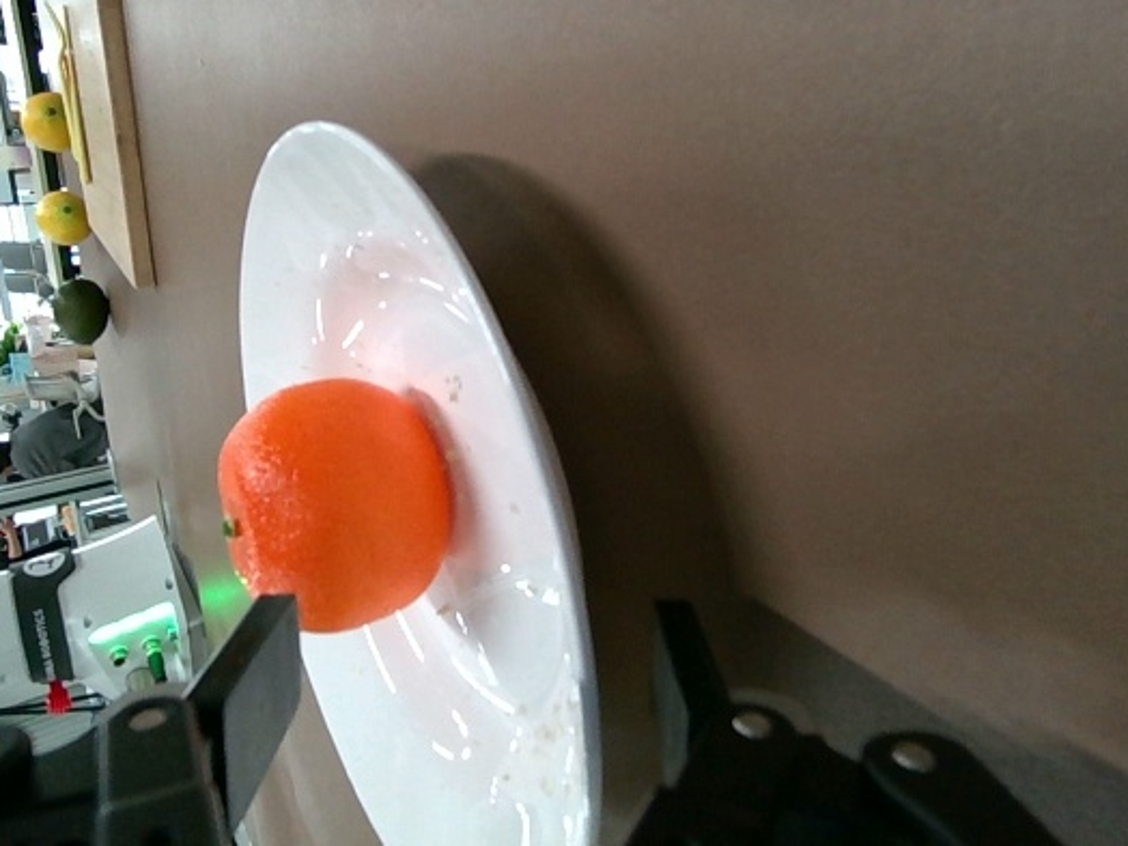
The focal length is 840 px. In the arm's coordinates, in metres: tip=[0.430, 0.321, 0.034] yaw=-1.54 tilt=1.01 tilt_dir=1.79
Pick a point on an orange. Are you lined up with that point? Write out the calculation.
Orange: at (339, 504)
Spot straight below the gripper: (632, 574)
Error right in the image ~ -0.071 m
Error up in the image ~ -0.001 m
Image right, in the arm's axes = (cos(yaw), sin(yaw)) = (cos(-1.54), sin(-1.54)) = (0.031, -1.000)
Image up, in the arm's axes = (-sin(yaw), cos(yaw)) = (1.000, 0.031)
Move = error right * image right + error up * image up = -0.071 * (0.031, -1.000) + (-0.001) * (1.000, 0.031) = (-0.003, 0.071) m
Goal = tip + move = (0.430, 0.321) + (-0.003, 0.071) = (0.427, 0.392) m
Length of the move = sqrt((-0.003)**2 + 0.071**2) = 0.071 m
Lined up (within 0.02 m)? 0.071 >= 0.02, so no
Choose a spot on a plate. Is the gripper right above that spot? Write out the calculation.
Plate: at (485, 674)
Spot straight below the gripper: (632, 574)
Error right in the image ~ -0.060 m
Error up in the image ~ -0.063 m
Image right, in the arm's axes = (cos(yaw), sin(yaw)) = (cos(-1.54), sin(-1.54)) = (0.031, -1.000)
Image up, in the arm's axes = (-sin(yaw), cos(yaw)) = (1.000, 0.031)
Move = error right * image right + error up * image up = -0.060 * (0.031, -1.000) + (-0.063) * (1.000, 0.031) = (-0.065, 0.058) m
Goal = tip + move = (0.430, 0.321) + (-0.065, 0.058) = (0.365, 0.379) m
Length of the move = sqrt((-0.065)**2 + 0.058**2) = 0.087 m
Lined up (within 0.02 m)? 0.087 >= 0.02, so no
